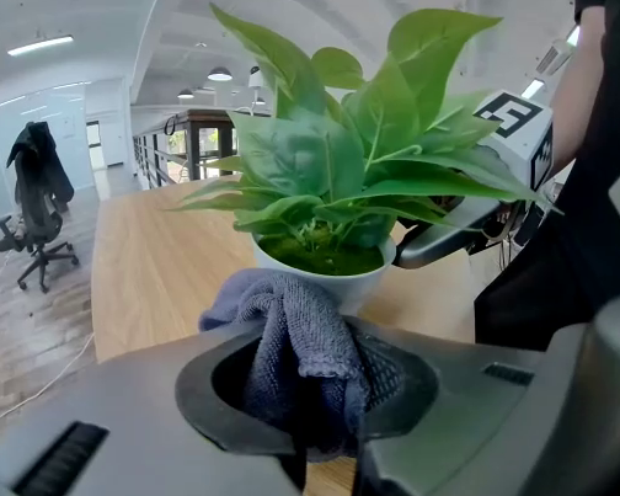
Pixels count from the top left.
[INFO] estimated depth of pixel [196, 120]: 54.8 cm.
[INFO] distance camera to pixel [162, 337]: 14.9 cm.
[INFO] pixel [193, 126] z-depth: 55.3 cm.
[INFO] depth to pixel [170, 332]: 15.6 cm.
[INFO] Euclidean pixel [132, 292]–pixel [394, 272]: 38.6 cm.
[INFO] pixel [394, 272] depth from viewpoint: 29.7 cm.
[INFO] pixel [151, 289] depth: 19.2 cm.
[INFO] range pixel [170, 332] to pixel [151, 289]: 7.7 cm.
